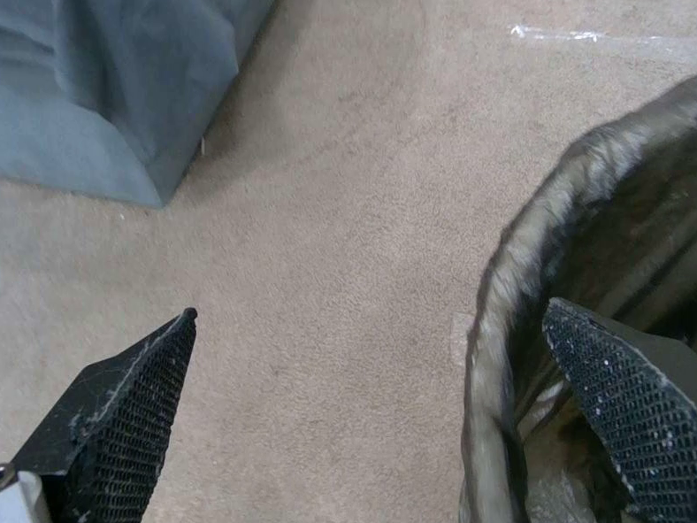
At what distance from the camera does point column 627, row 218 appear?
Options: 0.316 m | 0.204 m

0.204 m

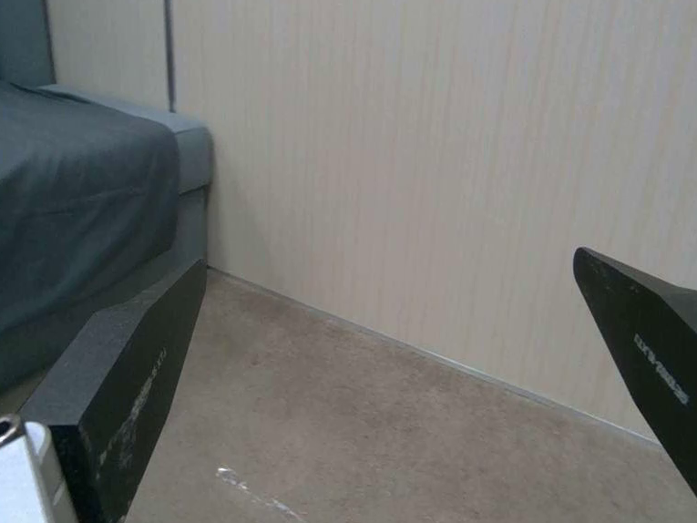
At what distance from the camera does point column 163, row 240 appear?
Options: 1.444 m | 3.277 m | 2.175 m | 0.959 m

0.959 m

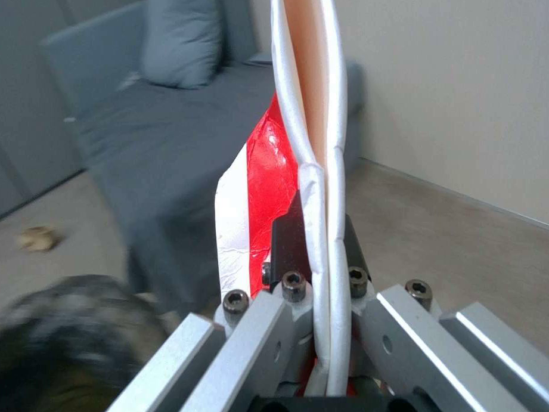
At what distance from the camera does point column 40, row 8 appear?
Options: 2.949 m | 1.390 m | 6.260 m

1.390 m

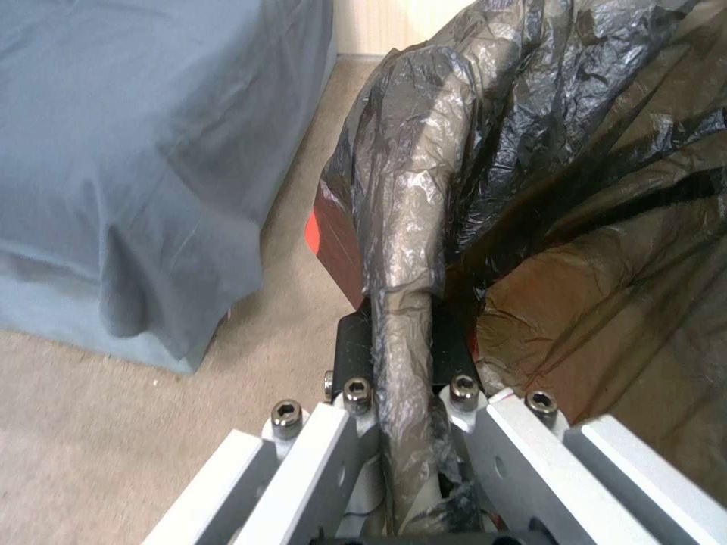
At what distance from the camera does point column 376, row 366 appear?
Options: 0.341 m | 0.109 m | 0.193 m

0.109 m

